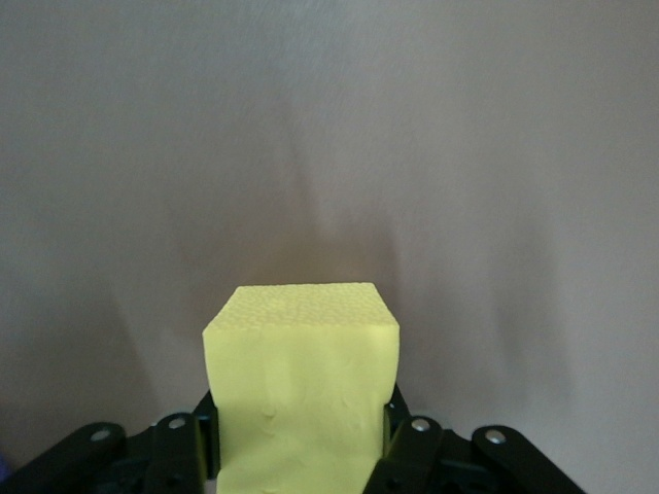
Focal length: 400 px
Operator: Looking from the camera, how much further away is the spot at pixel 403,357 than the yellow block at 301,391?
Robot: 0.063 m
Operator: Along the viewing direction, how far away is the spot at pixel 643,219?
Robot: 0.186 m
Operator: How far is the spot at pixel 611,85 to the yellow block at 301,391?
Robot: 0.184 m
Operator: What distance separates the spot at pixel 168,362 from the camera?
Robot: 0.182 m
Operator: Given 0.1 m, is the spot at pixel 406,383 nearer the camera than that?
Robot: No
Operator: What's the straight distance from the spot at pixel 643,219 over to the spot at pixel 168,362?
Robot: 0.231 m
